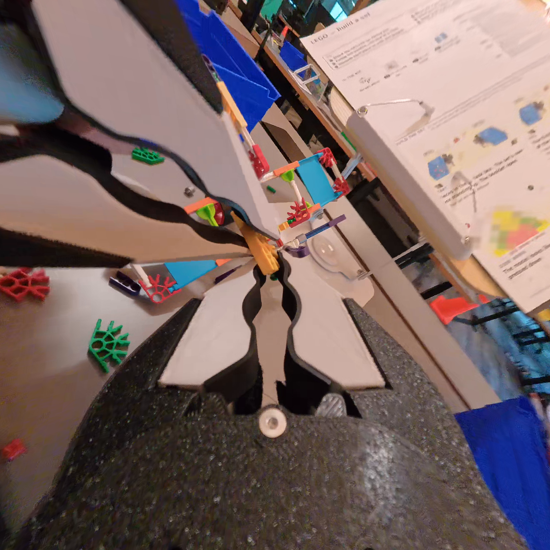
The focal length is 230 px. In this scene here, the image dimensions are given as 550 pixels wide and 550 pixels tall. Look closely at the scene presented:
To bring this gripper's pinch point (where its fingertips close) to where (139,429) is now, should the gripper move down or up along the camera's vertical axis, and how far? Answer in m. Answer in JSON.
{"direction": "down", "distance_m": 0.051}

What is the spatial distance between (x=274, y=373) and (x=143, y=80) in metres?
0.229

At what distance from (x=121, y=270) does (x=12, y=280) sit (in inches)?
2.45

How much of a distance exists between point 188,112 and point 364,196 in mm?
1498

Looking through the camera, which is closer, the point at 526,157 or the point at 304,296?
the point at 304,296

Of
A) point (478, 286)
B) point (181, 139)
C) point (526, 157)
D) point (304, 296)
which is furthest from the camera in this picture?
point (526, 157)

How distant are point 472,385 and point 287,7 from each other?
5407 millimetres

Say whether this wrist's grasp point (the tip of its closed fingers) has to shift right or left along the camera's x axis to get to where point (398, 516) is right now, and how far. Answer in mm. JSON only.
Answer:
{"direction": "right", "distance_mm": 20}

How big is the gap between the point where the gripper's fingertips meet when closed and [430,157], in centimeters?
25.6

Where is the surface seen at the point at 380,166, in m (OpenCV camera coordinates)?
(0.127, -0.130, 0.278)

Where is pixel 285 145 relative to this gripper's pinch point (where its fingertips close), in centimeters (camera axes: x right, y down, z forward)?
(2.6, -31.1, 42.6)

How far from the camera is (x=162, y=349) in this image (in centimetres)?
7.2

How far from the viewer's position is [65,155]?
63 millimetres

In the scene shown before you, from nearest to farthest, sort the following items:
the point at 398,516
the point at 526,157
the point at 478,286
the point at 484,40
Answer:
the point at 398,516, the point at 478,286, the point at 526,157, the point at 484,40

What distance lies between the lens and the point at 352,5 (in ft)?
15.584

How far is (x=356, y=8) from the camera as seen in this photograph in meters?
4.686

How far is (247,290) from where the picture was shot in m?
0.098

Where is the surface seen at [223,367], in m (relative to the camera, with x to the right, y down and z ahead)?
(-0.015, 0.027, 0.067)

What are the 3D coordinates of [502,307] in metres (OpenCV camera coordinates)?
(4.614, 0.659, 4.678)

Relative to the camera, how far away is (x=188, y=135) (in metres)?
0.073

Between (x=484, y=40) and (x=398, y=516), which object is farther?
(x=484, y=40)

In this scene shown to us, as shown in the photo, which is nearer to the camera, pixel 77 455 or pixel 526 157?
pixel 77 455

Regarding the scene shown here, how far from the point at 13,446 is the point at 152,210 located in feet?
0.486

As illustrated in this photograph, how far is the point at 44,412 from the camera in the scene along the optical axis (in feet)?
0.435

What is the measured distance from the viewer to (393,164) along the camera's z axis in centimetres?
26.3

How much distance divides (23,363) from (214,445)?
0.165 metres

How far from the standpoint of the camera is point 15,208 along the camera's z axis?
0.062m
